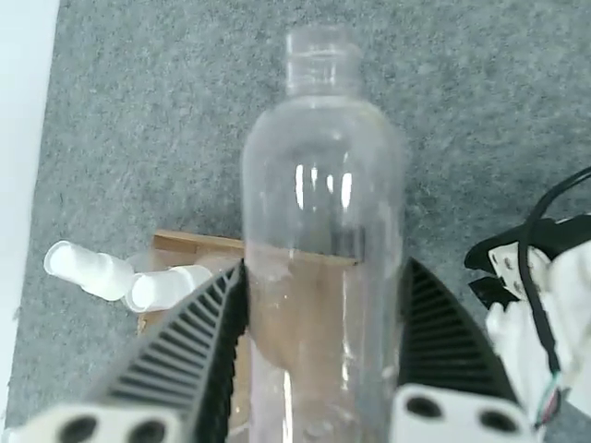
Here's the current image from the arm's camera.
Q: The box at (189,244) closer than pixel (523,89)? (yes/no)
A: no
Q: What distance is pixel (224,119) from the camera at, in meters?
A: That's 0.325 m.
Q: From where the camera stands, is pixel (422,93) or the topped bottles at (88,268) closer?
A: The topped bottles at (88,268) is in front.
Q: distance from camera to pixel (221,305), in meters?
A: The camera is 0.116 m from pixel (221,305).
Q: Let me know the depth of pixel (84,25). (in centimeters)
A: 39.7 cm, roughly.
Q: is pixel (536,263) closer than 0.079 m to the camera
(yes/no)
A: no
